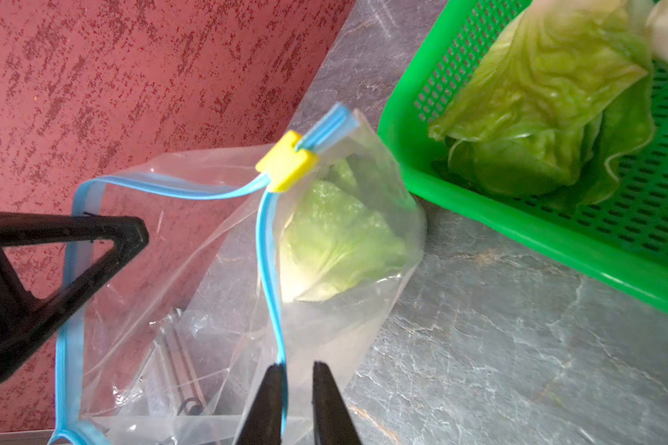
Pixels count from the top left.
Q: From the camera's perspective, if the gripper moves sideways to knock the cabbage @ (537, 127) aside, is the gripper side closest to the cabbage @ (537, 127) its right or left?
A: right
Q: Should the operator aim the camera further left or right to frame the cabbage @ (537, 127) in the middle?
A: right
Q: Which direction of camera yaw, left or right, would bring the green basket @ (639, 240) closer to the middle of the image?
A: right
